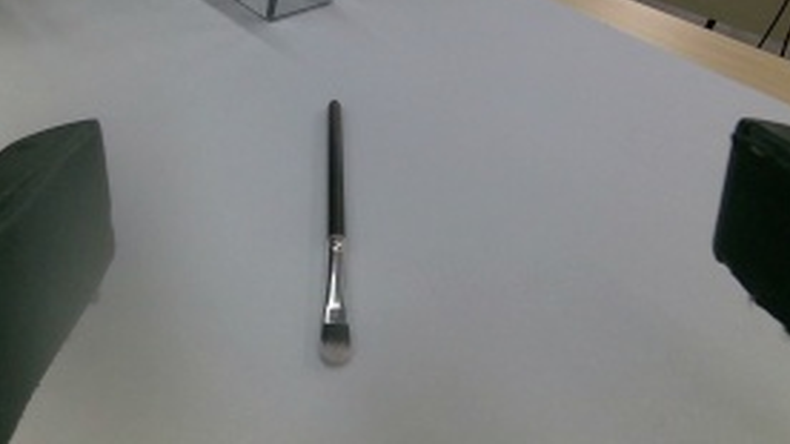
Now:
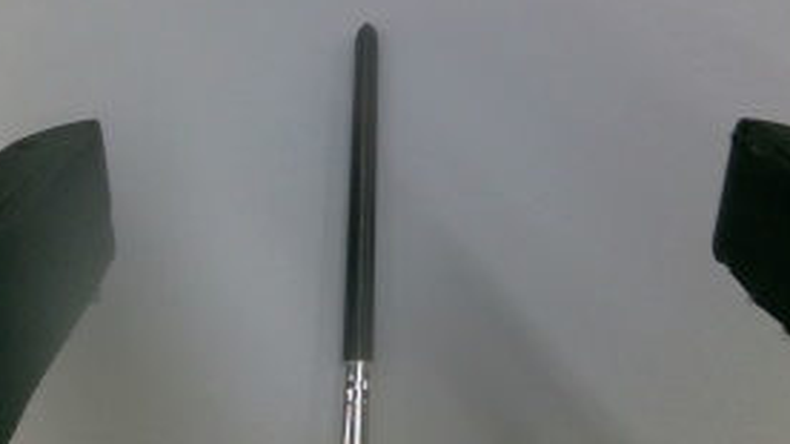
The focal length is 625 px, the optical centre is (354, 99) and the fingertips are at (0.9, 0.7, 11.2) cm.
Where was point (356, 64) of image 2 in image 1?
[329, 119]
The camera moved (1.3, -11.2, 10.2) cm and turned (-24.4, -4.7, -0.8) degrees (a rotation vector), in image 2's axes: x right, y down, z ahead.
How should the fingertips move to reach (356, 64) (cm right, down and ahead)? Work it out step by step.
Same point in image 1: (329, 119)
Lens distortion: small
Without the rotation = (329, 119) rotated by (24.4, 4.7, 0.8) degrees = (383, -161)
Parallax in y = -161 − 64 = -225 px
Pixels from centre = -161 − 99 = -260 px
Depth = (focal length × move down − pixels from centre × move ahead) ÷ parallax = (625 × (-11.2) − (-260) × 10.2) ÷ (-225) = (-7000 − (-2652)) ÷ (-225) = -4348 ÷ (-225) = 19.3 cm
Right of the camera = (x − centre x) × depth ÷ focal length = (356 − 354) × 19.3 ÷ 625 = 0.1 cm
Down from the camera = (y − centre y) × depth ÷ focal length = (64 − 99) × 19.3 ÷ 625 = -1.1 cm
From the fingertips = (right, down, depth) − fingertips = (0.1, -1.1, 19.3) − (0.9, 0.7, 11.2) = (-0.8, -1.8, 8.1) cm
If I closed now, would that point be between the fingertips? no
